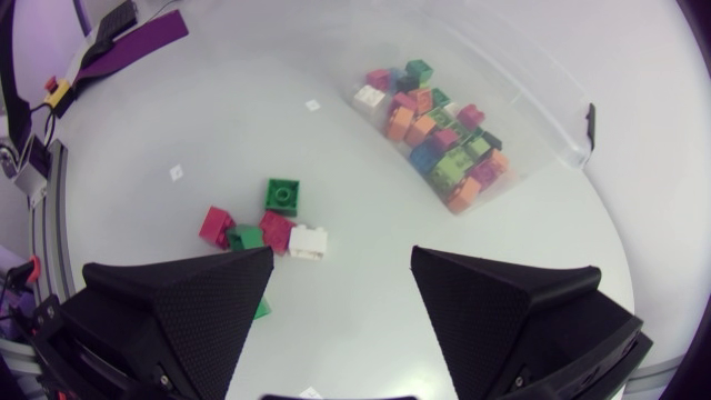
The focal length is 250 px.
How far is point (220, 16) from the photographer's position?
0.450 meters

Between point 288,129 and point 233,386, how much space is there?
0.972 ft

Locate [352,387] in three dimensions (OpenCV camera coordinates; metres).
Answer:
(0.007, 0.186, 0.181)

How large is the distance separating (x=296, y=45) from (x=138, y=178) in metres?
0.343

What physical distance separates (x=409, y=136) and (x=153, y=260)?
1.035ft

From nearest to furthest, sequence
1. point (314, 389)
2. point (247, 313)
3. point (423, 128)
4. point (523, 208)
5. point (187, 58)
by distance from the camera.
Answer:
1. point (247, 313)
2. point (314, 389)
3. point (423, 128)
4. point (523, 208)
5. point (187, 58)

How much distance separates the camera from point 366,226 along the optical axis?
261 mm

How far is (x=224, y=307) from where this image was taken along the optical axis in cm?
6.4

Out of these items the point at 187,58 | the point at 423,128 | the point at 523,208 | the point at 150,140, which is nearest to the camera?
the point at 423,128

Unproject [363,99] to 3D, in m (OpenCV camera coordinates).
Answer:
(0.023, -0.111, 0.305)

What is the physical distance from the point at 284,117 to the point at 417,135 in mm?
169

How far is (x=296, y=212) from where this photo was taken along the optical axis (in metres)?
0.242

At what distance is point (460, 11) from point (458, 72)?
7.74 inches

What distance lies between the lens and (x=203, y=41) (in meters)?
0.390

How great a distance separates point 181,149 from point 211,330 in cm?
28.9

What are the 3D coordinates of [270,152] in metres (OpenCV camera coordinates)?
(-0.088, -0.040, 0.286)

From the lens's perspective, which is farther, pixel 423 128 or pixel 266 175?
pixel 266 175

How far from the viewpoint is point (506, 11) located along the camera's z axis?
14.68 inches

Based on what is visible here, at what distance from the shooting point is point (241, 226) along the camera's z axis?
223 mm

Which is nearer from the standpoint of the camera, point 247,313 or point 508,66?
point 247,313

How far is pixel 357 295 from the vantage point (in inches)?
8.91

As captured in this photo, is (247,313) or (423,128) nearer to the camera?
(247,313)

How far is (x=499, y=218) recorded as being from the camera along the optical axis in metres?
0.290
